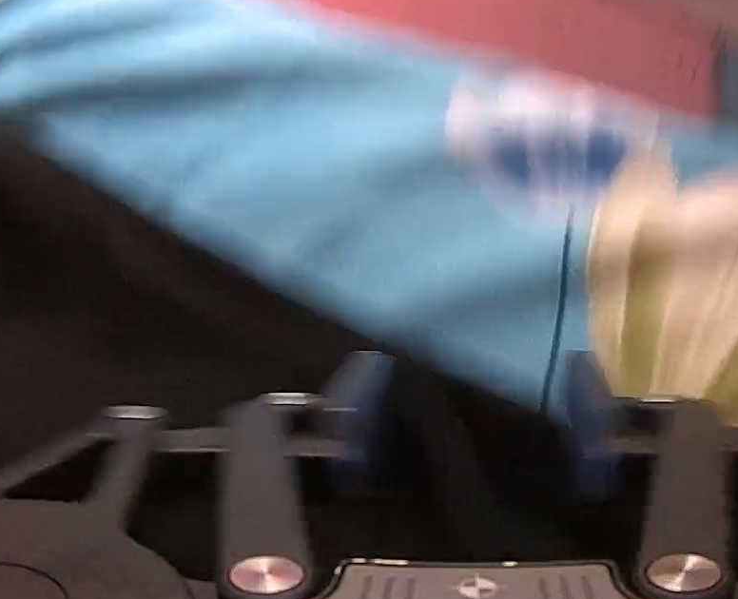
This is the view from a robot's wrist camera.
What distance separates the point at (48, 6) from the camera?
about 39.7 centimetres

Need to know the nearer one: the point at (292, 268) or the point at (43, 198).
the point at (292, 268)

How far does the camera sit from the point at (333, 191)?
about 23.8 centimetres

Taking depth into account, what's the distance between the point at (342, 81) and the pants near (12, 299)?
about 15.6 centimetres

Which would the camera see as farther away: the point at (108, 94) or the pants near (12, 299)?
the point at (108, 94)

